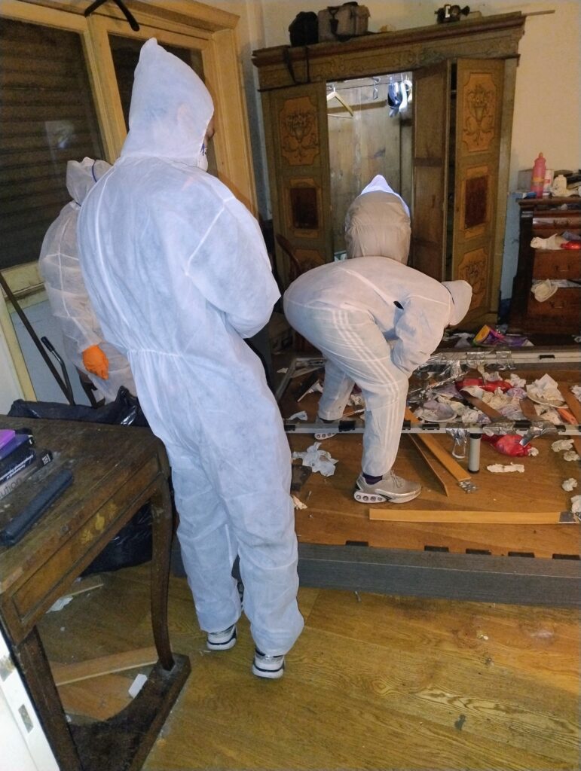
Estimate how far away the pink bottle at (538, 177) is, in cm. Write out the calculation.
Edge pixels: (541, 152), (536, 197)
Real size ≈ 31.2 cm
Apparent size = √((541 - 536)² + (197 - 152)²) = 45 px
Focal length ≈ 540 px
Distance = focal length · real size / apparent size = 540 · 31.2 / 45 = 374.4 cm
